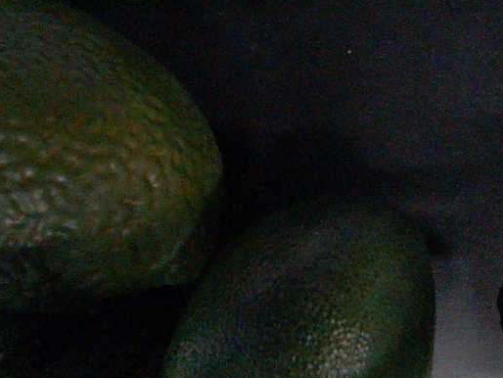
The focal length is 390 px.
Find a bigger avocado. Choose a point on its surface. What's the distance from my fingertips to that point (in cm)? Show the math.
Where the fingertips would meet: at (327, 288), depth ≈ 10.0 cm
Bigger avocado: at (80, 146), depth ≈ 6.5 cm
Forward = object depth − fingertip depth = 6.5 − 10.0 = -3.5 cm
Right of the fingertips ≈ -4.4 cm
Down from the fingertips ≈ -3.2 cm
Distance = √(forward² + right² + down²) = √((-3.5)² + (-4.4)² + (-3.2)²) = 6.5 cm
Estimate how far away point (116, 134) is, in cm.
6.8
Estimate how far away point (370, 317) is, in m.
0.070
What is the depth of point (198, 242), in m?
0.083
